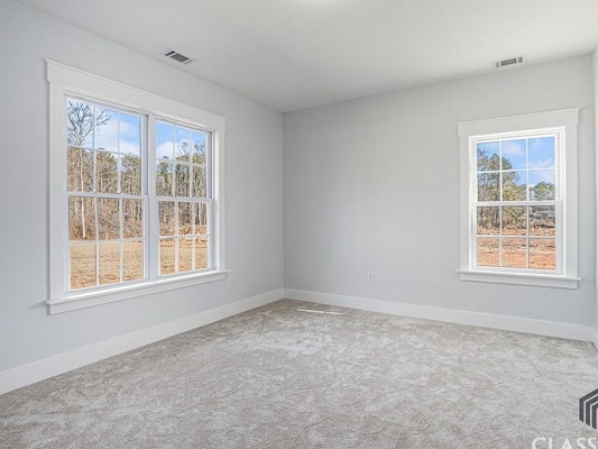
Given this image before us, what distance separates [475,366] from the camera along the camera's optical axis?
2.90m

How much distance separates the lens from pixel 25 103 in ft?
9.05

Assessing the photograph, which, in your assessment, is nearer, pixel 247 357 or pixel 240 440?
pixel 240 440

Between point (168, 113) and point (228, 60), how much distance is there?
0.83 m

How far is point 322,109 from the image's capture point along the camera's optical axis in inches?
201

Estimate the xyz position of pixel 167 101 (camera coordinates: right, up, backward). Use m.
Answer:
(-1.35, 1.27, -3.77)

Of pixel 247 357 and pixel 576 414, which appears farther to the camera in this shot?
pixel 247 357

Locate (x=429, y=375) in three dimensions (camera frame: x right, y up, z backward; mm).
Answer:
(1003, -1159, -2761)

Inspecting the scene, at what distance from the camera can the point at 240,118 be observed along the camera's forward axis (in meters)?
4.72

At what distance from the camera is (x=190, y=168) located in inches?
166

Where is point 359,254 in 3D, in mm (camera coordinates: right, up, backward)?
(820, -397, -4836)

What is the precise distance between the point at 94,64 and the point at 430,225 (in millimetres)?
3785

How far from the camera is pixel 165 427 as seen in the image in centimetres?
216

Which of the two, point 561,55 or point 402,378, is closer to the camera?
point 402,378

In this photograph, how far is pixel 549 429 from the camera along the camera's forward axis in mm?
2030

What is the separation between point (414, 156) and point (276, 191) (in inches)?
80.6

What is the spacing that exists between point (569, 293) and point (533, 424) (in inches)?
80.1

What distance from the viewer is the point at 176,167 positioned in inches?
160

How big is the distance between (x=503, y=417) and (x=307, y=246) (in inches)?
134

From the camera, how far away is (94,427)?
2.18 meters

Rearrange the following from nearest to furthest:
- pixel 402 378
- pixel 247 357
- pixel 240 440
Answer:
1. pixel 240 440
2. pixel 402 378
3. pixel 247 357

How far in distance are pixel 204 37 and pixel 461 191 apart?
10.2 ft

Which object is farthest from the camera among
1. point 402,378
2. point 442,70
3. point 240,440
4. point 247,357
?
point 442,70
